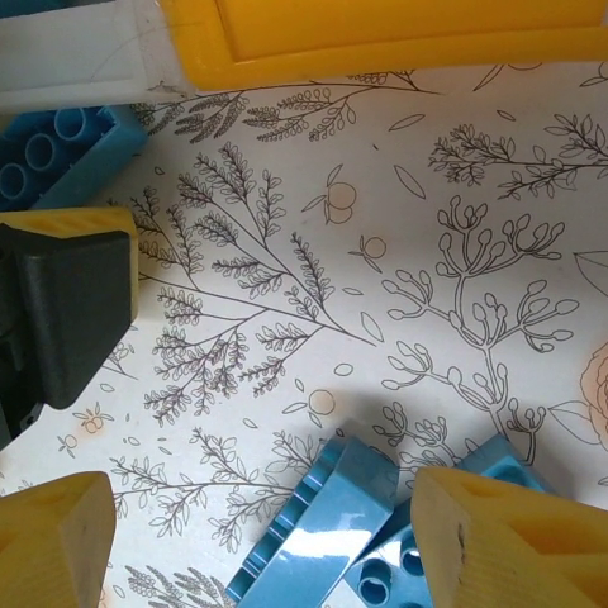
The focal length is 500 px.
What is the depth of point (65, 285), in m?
0.13
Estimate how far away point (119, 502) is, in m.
0.20
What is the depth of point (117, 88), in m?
0.15
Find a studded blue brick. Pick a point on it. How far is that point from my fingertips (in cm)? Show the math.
Where the fingertips would meet: at (263, 492), depth ~ 9.3 cm
Studded blue brick: at (342, 500), depth ~ 13.7 cm
Forward = object depth - fingertip depth = 13.7 - 9.3 = 4.4 cm
Right of the fingertips ~ 2.3 cm
Down from the fingertips ~ 1.9 cm
Straight-line distance = sqrt(forward**2 + right**2 + down**2) = sqrt(4.4**2 + 2.3**2 + 1.9**2) = 5.3 cm
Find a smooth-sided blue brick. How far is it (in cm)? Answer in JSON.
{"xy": [52, 158], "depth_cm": 17.1}
